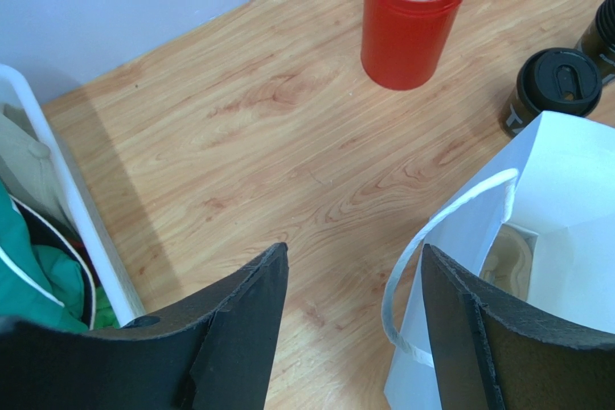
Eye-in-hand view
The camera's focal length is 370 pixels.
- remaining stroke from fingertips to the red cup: 313 millimetres
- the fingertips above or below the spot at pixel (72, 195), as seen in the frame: below
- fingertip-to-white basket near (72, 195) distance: 331 millimetres
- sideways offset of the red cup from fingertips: 56 millimetres to the right
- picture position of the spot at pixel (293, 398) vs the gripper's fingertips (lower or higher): lower
